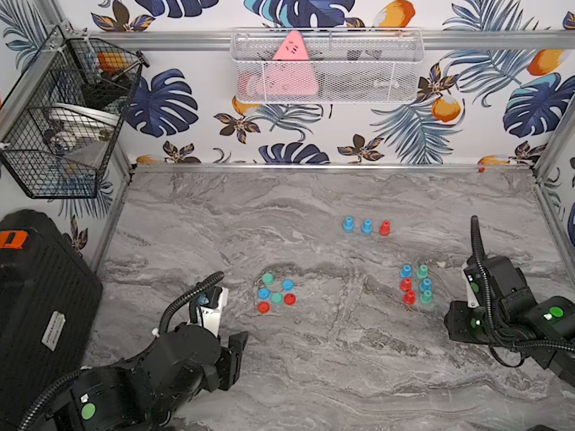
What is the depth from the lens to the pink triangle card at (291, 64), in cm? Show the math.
True span ≈ 13.2 cm
Edge pixels: (291, 31), (291, 96)
Apparent span = 96 − 31 = 65 px
Focal length ≈ 440 px
Distance from the camera = focal length × true span / apparent span = 440 × 13.2 / 65 = 89.4 cm
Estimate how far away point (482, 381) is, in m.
0.871
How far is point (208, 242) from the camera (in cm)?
108.0
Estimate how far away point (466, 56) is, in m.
1.000
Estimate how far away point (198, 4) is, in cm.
90.9
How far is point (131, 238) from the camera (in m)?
1.093
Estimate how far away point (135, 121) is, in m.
1.164
